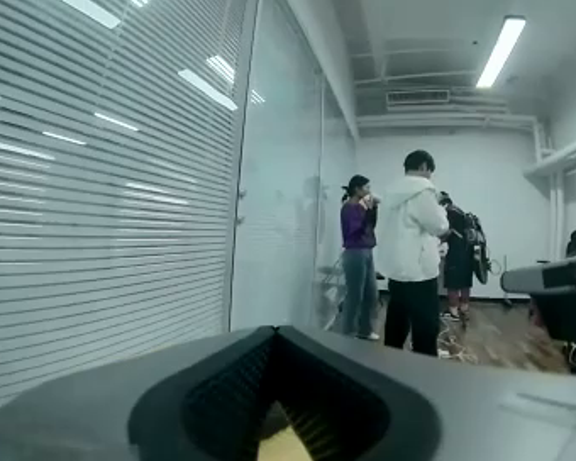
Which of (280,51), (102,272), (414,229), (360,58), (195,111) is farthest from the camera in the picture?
(360,58)

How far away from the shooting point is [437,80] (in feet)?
10.200

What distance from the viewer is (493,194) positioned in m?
3.438

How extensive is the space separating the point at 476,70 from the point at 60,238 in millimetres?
4598

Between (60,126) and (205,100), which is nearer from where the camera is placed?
(60,126)

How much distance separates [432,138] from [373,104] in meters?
1.093

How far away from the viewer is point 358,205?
222.5 centimetres

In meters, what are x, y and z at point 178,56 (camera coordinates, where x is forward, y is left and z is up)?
(0.609, 0.322, 0.514)

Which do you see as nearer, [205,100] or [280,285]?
[205,100]

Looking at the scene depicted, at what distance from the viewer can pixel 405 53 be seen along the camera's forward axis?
2745 mm

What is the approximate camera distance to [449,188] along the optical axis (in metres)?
3.626

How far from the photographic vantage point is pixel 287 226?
145.5 cm

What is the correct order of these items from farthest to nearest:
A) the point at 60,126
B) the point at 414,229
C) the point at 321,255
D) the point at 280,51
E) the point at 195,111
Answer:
the point at 321,255 → the point at 414,229 → the point at 280,51 → the point at 195,111 → the point at 60,126

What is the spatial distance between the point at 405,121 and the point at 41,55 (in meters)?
3.951

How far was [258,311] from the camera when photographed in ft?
3.986

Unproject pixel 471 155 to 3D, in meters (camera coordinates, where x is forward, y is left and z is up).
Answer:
(3.484, -2.908, 1.082)

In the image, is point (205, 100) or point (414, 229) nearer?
point (205, 100)

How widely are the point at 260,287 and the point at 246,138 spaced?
68.2 cm

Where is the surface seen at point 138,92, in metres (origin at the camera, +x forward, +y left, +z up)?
(0.517, 0.377, 0.341)

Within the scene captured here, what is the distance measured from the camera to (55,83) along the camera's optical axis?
0.332 m

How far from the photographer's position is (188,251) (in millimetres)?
759

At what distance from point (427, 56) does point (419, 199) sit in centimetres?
261.2

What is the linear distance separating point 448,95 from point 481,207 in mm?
1790
